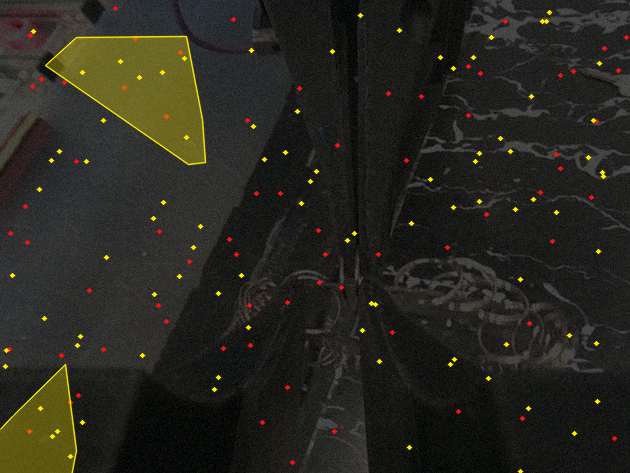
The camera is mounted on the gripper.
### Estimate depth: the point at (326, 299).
0.388 meters

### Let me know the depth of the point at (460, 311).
0.341 meters

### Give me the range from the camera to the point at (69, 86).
0.660 meters

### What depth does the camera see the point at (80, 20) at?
0.718 meters

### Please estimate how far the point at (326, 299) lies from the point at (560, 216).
0.183 meters

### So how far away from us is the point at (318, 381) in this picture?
0.361 meters

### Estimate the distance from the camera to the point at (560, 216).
0.344 meters

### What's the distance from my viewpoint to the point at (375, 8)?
0.121 meters

